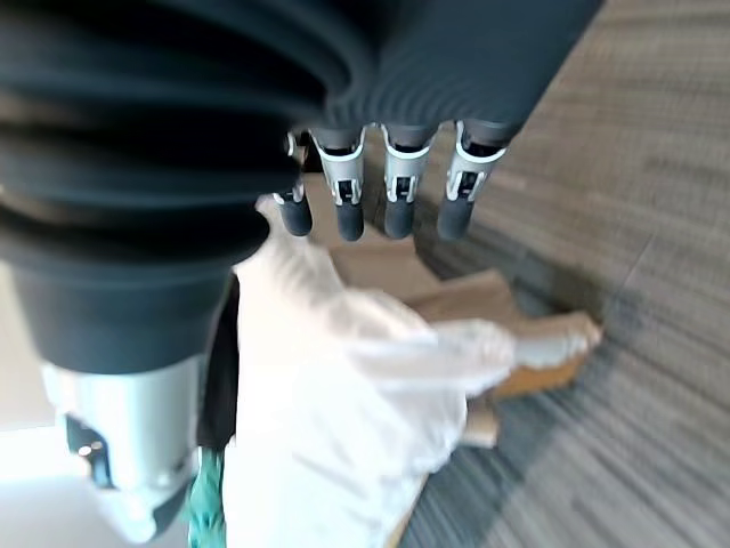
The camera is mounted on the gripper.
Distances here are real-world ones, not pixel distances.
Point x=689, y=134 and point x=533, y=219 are 272 millimetres apart.
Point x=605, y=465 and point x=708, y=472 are 151 millimetres apart.
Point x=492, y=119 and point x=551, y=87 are 818 millimetres apart.
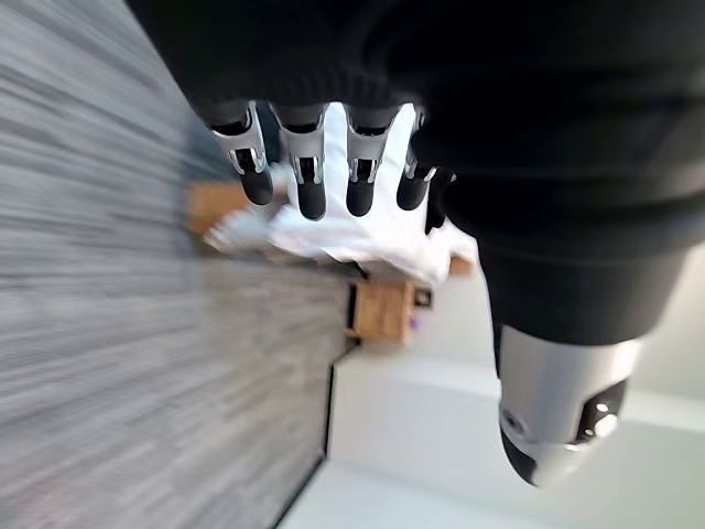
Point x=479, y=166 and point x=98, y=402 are 905 millimetres apart.
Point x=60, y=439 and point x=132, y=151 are 582 millimetres apart.
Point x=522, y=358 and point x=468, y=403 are 1846 millimetres apart.
